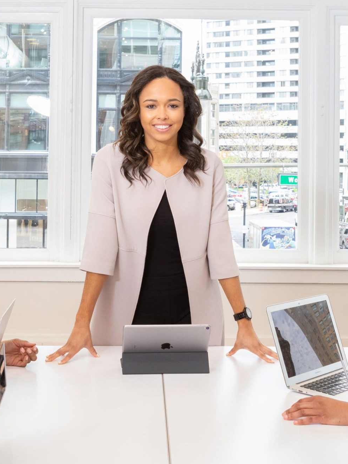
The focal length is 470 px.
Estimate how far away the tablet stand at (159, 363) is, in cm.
136.9
